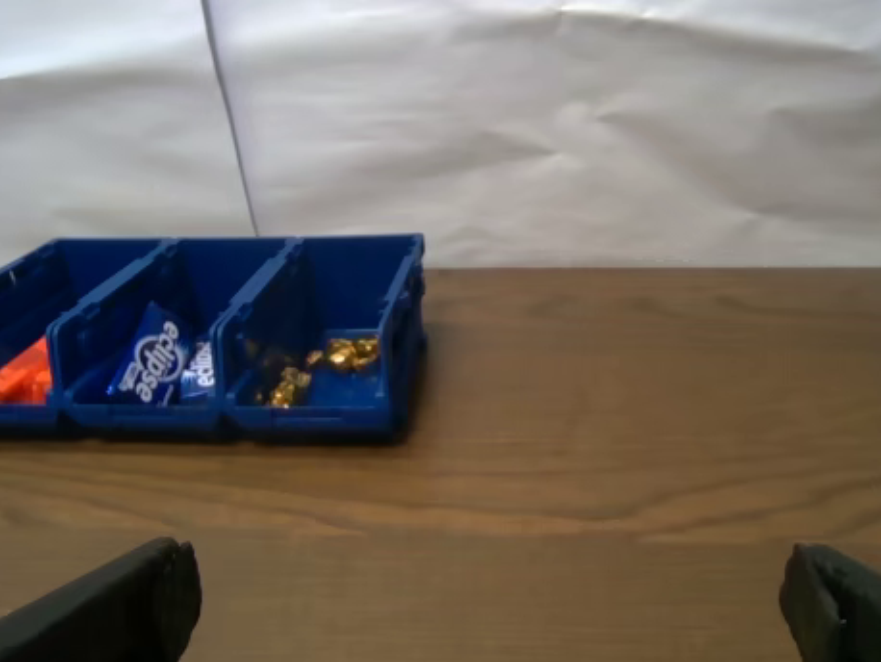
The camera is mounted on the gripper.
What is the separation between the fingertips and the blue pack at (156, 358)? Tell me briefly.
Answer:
Approximately 0.376 meters.
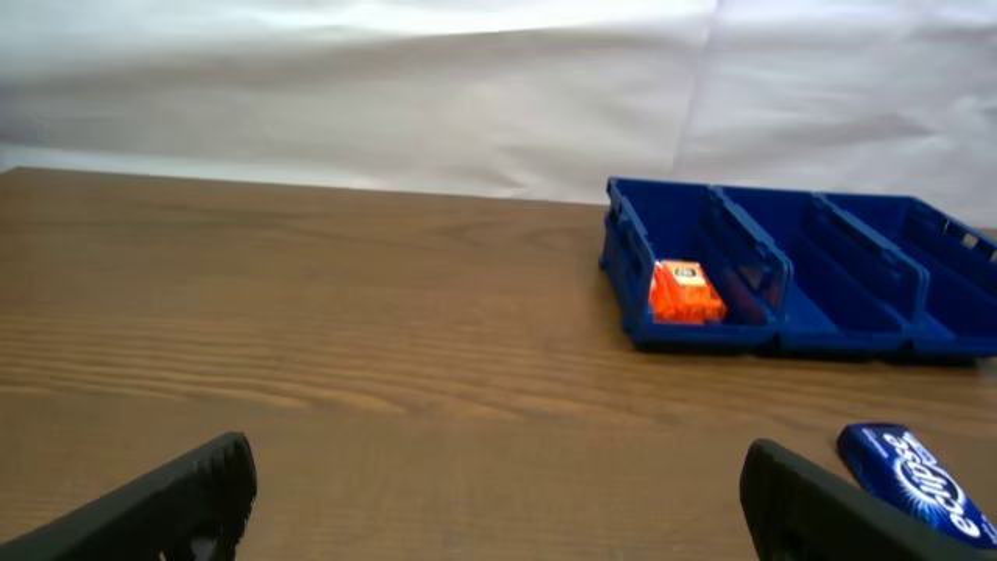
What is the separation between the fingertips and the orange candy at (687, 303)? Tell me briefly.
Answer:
Approximately 0.317 meters.
